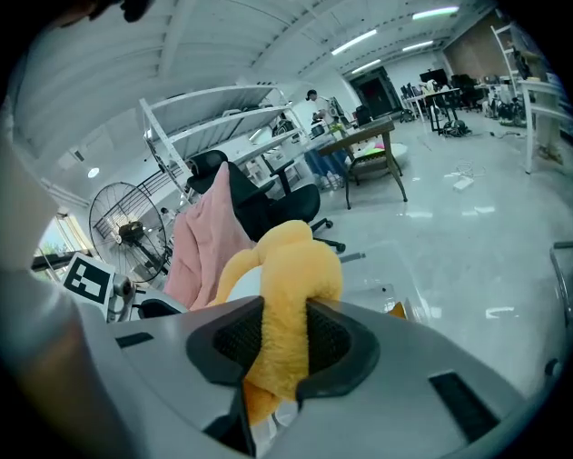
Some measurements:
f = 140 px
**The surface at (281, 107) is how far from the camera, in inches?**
65.9 inches

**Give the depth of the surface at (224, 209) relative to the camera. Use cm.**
42.6 centimeters

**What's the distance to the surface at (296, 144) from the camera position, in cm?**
199.8 centimeters

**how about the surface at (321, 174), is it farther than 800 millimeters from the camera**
yes

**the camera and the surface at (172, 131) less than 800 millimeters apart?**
no

